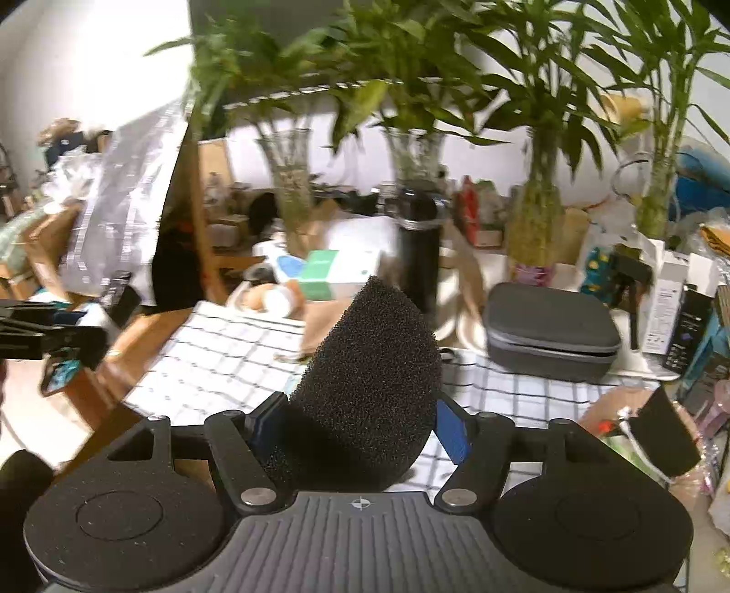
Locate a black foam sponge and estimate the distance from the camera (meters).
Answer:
(369, 378), 0.126 meters

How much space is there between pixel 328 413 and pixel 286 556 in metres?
0.08

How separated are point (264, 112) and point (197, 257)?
18.23 inches

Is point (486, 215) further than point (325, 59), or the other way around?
point (486, 215)

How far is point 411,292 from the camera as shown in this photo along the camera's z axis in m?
0.51

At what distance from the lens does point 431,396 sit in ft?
0.43

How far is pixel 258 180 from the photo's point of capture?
4.214ft

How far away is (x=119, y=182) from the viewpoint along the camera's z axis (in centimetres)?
71.4

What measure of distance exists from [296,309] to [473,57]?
0.87 metres

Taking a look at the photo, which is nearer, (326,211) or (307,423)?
(307,423)

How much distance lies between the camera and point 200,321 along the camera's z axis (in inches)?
25.05

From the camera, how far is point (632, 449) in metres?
0.30

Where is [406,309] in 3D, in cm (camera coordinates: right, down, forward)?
(1.8, -0.3, 13.6)

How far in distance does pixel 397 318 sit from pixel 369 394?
31mm

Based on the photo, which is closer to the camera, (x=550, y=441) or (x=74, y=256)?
(x=550, y=441)

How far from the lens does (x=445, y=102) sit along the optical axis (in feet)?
1.45

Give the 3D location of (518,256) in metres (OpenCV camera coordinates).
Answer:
(0.285, -0.110, 0.568)

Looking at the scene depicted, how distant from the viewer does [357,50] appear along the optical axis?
39.9 centimetres
